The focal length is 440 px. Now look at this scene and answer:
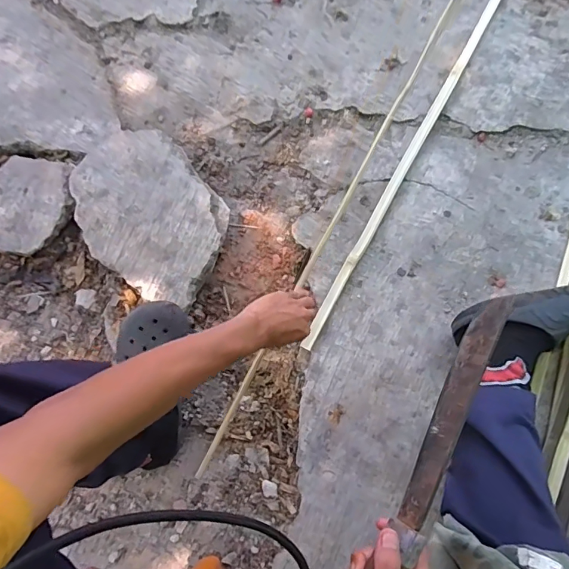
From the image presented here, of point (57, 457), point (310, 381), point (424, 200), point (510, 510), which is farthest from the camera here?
point (424, 200)

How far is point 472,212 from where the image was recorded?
34.72 inches

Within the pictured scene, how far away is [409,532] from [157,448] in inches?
17.89

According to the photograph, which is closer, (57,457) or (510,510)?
(57,457)

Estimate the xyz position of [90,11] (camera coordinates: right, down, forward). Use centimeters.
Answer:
(-43.0, -60.2, 107.7)

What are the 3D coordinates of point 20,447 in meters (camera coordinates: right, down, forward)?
(-0.187, 0.117, 0.312)

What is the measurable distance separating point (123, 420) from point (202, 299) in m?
0.512

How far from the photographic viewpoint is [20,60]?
1033 millimetres

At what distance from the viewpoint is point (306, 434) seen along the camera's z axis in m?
0.776

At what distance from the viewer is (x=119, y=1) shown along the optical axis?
3.532 feet

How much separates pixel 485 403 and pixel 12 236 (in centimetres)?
91.3

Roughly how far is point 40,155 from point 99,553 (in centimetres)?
78.7

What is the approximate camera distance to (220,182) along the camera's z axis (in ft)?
3.072

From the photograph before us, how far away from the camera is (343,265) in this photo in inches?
33.50

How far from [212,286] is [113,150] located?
322mm

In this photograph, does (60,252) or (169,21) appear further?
(169,21)

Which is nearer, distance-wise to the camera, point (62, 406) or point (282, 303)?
point (62, 406)

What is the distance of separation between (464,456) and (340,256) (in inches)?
16.68

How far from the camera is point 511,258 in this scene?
857mm

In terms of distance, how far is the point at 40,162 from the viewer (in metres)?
0.956

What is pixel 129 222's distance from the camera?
86.3 centimetres

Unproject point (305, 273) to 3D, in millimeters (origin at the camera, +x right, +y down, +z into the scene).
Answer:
(35, -15, 700)

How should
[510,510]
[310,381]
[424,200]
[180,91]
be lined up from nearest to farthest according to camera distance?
[510,510], [310,381], [424,200], [180,91]
